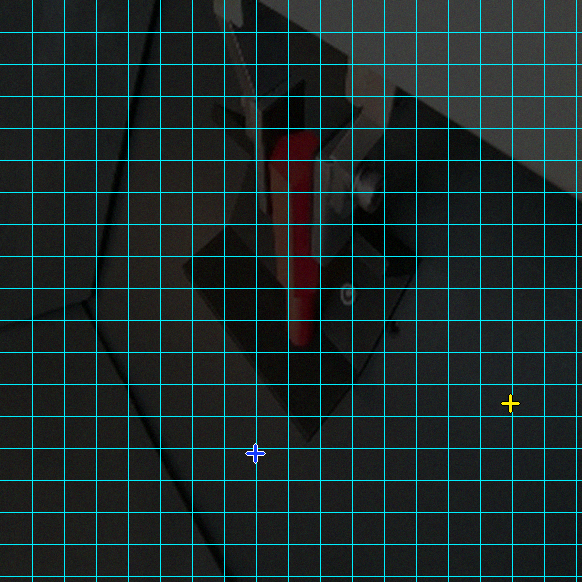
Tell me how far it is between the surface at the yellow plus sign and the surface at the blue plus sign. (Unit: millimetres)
164 millimetres.

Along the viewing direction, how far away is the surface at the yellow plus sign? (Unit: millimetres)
162 millimetres.

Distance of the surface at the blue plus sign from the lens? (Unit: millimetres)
257 millimetres.

